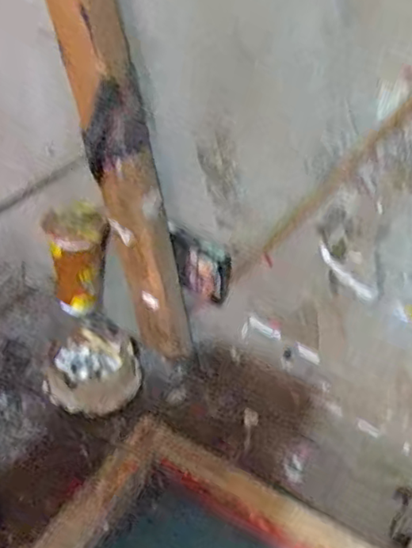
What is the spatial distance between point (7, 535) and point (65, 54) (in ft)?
1.27

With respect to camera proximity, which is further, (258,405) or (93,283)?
(93,283)

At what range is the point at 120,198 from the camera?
576mm

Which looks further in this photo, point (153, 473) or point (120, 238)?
point (120, 238)

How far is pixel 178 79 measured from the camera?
539 millimetres

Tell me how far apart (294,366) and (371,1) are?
1.077ft

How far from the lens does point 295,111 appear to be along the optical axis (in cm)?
48.7

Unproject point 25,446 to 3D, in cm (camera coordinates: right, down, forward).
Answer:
(-16.9, 16.1, 57.5)

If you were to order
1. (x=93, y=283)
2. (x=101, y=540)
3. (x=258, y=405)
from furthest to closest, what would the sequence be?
(x=93, y=283) → (x=258, y=405) → (x=101, y=540)

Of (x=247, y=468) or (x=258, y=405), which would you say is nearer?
(x=247, y=468)

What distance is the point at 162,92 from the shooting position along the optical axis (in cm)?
55.5

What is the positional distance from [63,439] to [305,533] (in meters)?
0.24

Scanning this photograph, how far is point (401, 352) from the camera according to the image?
0.54m

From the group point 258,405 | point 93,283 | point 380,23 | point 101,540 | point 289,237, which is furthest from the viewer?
point 93,283

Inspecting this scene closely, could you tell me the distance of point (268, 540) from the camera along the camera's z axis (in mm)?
496

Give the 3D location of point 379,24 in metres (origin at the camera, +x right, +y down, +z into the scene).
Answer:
(0.106, -0.151, 0.421)

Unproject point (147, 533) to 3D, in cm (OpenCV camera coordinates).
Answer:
(-4.8, 21.3, 50.0)

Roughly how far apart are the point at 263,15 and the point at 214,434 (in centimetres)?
35.4

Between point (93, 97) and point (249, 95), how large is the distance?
120 mm

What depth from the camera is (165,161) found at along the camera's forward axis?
589 mm

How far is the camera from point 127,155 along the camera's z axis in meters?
0.55

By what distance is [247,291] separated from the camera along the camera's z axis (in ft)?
2.02

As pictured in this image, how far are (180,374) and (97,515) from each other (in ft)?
0.68
